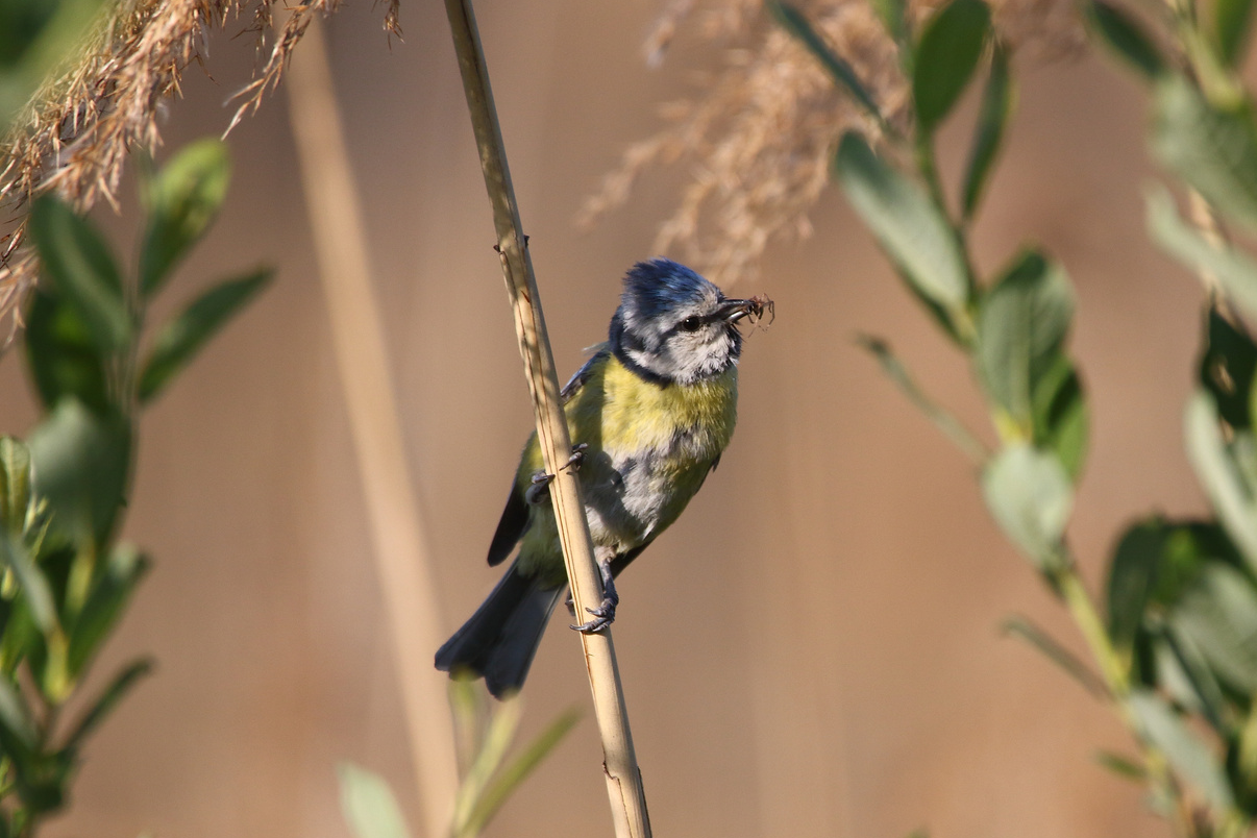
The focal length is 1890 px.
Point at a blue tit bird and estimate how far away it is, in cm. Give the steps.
Location: (613, 461)
Edges: (482, 678), (715, 286)
Apparent size = sqrt((715 - 482)^2 + (678 - 286)^2) = 456 px
True size: about 10.5 cm
Distance from the camera = focal length * true size / apparent size = 1890 * 10.5 / 456 = 43.5 cm
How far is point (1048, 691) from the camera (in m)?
0.553
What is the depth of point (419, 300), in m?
0.582
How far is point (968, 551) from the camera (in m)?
0.576
